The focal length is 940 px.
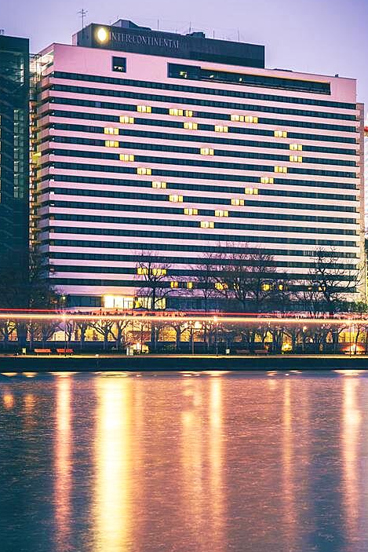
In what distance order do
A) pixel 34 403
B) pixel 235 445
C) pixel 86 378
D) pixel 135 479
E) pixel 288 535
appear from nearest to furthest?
1. pixel 288 535
2. pixel 135 479
3. pixel 235 445
4. pixel 34 403
5. pixel 86 378

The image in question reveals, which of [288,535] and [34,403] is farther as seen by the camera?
[34,403]

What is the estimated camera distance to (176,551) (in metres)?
9.90

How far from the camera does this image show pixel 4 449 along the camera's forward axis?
62.3ft

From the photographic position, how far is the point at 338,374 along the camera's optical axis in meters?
57.0

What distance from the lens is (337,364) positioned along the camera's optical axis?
210 feet

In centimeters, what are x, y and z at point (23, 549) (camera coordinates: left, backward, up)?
(174, -1012, -297)

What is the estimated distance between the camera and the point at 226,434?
857 inches

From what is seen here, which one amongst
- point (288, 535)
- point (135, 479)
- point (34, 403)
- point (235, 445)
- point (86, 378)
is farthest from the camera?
point (86, 378)

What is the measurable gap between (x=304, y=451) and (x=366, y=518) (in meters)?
6.91

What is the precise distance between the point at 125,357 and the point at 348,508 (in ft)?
154

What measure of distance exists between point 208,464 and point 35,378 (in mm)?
33062

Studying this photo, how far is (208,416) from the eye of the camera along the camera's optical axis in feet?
86.7

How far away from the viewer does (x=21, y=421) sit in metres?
24.8

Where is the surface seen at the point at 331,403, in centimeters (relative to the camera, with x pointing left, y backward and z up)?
(-505, -3197, -435)

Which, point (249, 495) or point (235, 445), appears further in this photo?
point (235, 445)

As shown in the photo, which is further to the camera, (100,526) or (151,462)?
(151,462)

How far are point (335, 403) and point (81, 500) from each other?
66.0 feet

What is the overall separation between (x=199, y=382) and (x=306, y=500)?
3276 centimetres

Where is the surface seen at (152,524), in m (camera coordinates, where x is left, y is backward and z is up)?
(0.38, -11.36, -3.02)

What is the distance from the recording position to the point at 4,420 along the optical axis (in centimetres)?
2509

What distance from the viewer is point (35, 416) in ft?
86.4

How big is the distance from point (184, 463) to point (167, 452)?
1.64 m
